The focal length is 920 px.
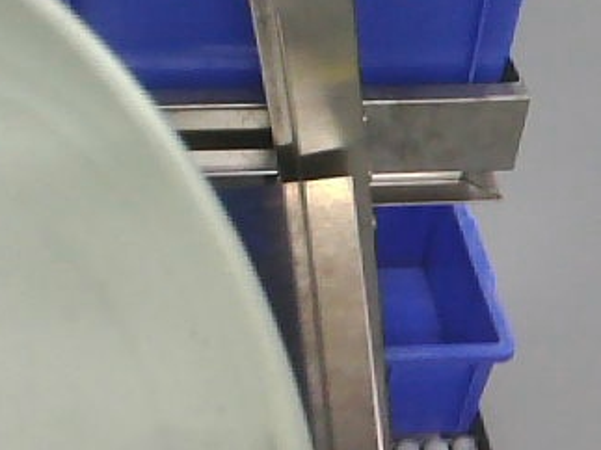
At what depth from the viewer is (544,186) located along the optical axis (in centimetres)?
176.6

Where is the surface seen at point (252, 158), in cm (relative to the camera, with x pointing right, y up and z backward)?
(-3.5, 4.8, -67.0)

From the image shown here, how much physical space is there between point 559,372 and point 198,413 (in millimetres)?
1411

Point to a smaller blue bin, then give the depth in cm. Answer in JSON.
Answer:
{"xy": [441, 315], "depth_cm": 133.3}

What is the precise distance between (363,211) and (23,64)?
1.593 ft

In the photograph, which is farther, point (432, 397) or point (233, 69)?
point (432, 397)

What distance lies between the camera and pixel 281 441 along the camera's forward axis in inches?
4.29

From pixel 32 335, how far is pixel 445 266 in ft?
3.935

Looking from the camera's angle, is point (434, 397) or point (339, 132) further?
point (434, 397)

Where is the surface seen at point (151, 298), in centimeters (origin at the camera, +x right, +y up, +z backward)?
(-2.3, -1.1, -14.2)

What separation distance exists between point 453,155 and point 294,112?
0.166 meters

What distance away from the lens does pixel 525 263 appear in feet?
5.348

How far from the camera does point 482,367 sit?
114.4 cm

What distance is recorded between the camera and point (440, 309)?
4.409 feet

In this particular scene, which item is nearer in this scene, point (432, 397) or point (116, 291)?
point (116, 291)

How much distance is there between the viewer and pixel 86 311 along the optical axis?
0.149 meters

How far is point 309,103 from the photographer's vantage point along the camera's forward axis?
2.073ft

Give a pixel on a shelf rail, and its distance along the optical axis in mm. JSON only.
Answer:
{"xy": [441, 118], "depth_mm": 712}

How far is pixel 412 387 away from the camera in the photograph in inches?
46.11
